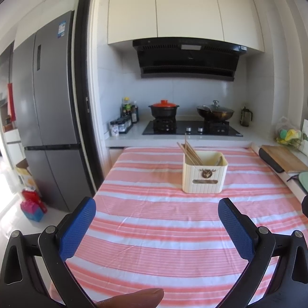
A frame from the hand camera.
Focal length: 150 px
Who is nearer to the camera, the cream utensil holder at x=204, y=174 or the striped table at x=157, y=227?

The striped table is nearer the lens.

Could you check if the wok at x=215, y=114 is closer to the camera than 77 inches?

Yes.

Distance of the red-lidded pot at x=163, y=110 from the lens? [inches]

Estimated at 42.8 inches.

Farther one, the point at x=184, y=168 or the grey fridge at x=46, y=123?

The grey fridge at x=46, y=123.

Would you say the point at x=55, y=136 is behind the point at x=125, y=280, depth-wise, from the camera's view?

Yes.

